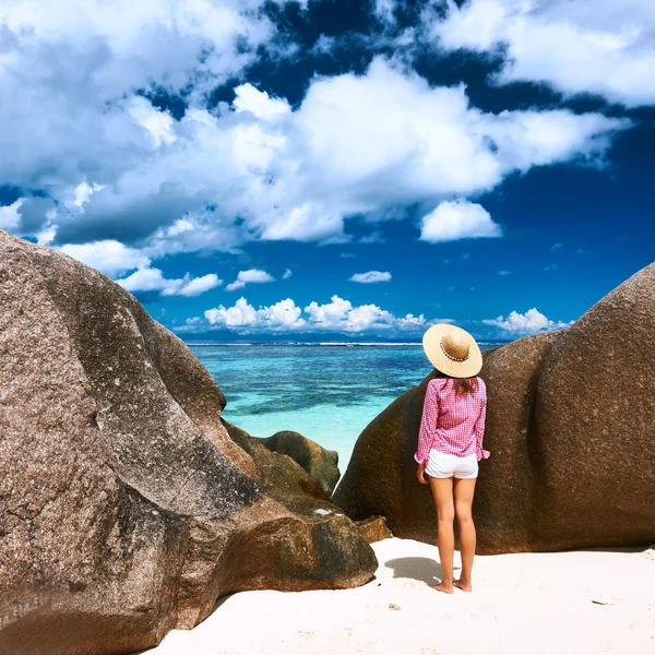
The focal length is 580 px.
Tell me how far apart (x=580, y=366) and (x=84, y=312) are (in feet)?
13.4

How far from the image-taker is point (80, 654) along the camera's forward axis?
3.27m

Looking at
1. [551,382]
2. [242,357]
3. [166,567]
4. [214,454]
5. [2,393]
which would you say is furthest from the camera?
[242,357]

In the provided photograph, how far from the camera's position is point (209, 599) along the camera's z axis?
395 centimetres

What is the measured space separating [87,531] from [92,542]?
73 mm

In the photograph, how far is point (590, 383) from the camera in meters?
4.93

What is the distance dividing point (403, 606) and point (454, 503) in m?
1.08

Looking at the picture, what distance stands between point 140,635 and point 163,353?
2.66 m

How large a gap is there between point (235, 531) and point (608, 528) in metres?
3.27

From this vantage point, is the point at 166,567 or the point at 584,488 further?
the point at 584,488

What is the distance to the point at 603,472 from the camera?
4.88 m

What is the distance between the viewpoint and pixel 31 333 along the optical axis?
3.06 metres

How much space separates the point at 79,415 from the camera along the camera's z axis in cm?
315

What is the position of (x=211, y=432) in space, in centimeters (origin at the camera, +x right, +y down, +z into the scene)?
(-115, 104, 570)

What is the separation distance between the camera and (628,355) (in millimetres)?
4789

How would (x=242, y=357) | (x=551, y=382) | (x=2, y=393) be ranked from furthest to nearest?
1. (x=242, y=357)
2. (x=551, y=382)
3. (x=2, y=393)

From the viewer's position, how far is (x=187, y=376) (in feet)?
18.8

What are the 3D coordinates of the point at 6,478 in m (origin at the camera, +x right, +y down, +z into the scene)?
(-1.58, 0.74, 2.84)

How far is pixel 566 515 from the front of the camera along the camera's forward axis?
201 inches

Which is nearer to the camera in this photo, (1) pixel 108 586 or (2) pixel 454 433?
(1) pixel 108 586

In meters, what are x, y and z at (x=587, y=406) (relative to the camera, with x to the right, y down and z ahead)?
(2.22, 0.67, 4.92)

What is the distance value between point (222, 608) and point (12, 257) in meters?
2.76

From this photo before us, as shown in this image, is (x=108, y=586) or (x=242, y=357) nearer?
(x=108, y=586)
